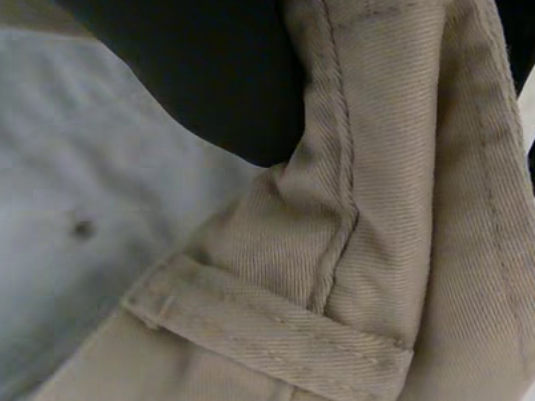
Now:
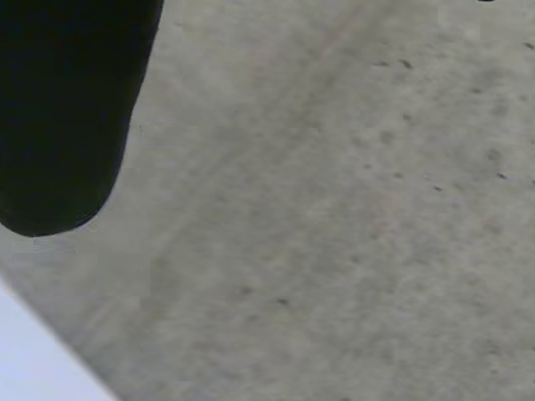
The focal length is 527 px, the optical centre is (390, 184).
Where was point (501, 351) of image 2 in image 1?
out of view
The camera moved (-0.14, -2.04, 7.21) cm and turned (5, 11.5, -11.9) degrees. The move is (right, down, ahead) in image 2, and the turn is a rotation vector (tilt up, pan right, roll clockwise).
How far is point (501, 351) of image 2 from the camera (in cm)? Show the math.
Match in image 1: out of view, so can't triangulate
Depth ≈ 46.6 cm
